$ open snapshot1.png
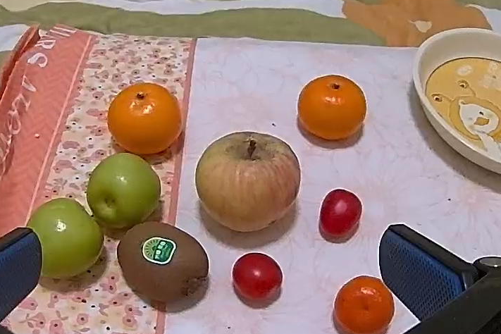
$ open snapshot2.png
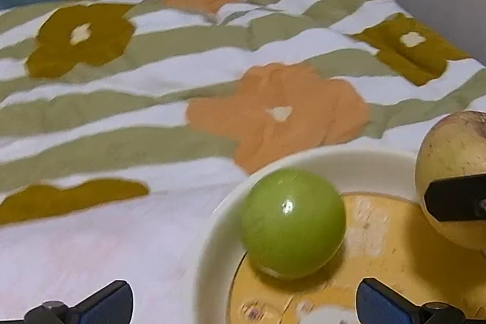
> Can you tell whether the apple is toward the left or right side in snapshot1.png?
Left.
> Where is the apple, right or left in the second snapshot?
Right.
